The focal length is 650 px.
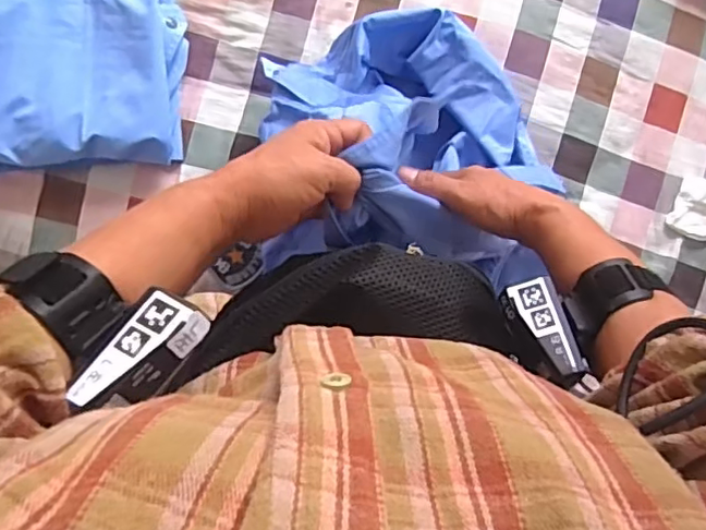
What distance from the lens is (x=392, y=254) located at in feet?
1.315

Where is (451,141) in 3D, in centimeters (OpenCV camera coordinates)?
(11.4, -13.9, 70.4)

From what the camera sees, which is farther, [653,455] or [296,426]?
[653,455]

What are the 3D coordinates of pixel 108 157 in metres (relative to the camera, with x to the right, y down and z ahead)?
(-0.258, -0.119, 0.749)

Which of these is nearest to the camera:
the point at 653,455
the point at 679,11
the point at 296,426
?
the point at 296,426

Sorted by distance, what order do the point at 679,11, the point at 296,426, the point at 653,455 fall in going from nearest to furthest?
the point at 296,426 → the point at 653,455 → the point at 679,11

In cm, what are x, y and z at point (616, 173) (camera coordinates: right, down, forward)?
(33.5, -11.5, 76.9)

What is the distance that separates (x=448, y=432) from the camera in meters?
0.240

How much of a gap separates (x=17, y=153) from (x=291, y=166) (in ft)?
1.523

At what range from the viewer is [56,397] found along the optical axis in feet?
1.032

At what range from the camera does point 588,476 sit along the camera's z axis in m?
0.225

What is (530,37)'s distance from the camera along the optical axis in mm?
756

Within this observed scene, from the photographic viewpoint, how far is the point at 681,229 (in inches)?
29.74

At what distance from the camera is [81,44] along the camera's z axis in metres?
0.748

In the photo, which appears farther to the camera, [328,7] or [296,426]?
[328,7]

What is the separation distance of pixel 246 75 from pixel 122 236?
467mm

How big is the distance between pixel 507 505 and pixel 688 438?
13.2 cm

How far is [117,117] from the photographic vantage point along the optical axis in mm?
739

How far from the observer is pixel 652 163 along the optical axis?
75.2 centimetres

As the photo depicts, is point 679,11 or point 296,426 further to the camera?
point 679,11

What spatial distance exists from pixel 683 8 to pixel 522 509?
75.9cm

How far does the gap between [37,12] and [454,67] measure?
44.8 cm

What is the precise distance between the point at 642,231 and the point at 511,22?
305 mm
